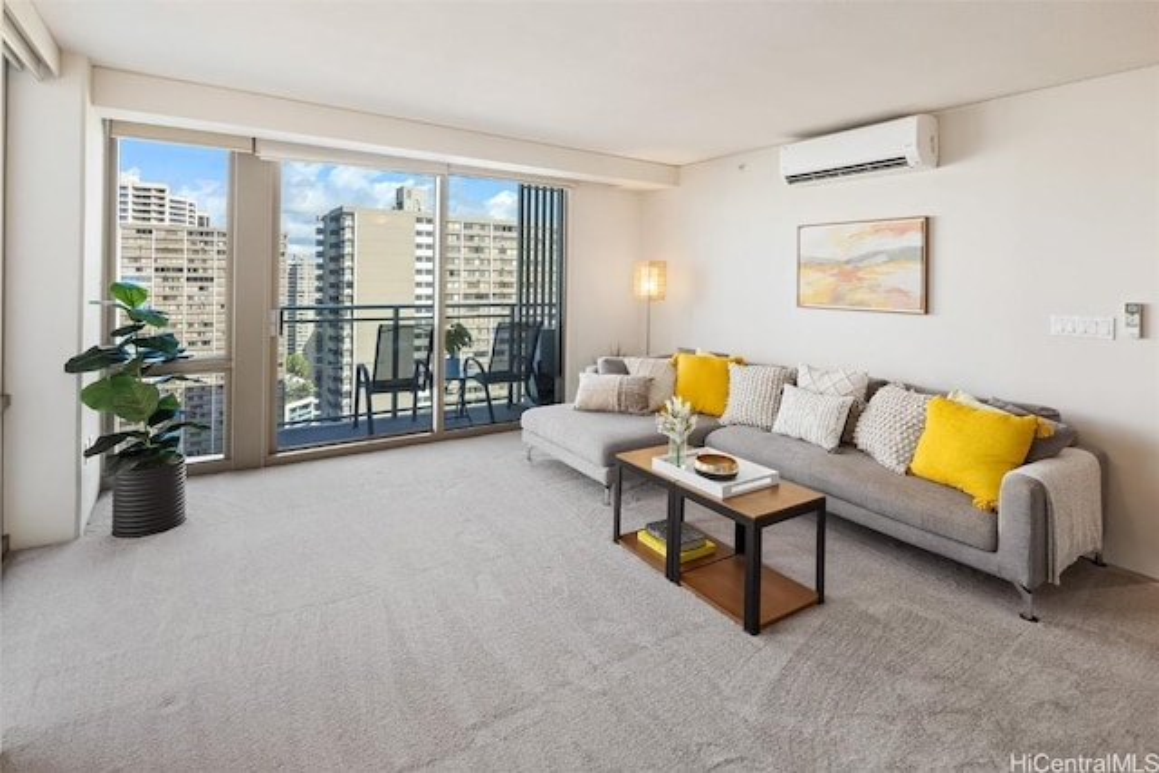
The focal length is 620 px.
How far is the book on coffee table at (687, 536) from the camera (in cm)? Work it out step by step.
Endpoints: (640, 533), (704, 534)
Real span ~ 32.0 cm
Apparent span = sqrt((704 - 640)**2 + (534 - 533)**2) = 64 px
Distance from the camera = focal length * real span / apparent span = 620 * 32.0 / 64 = 310.0 cm
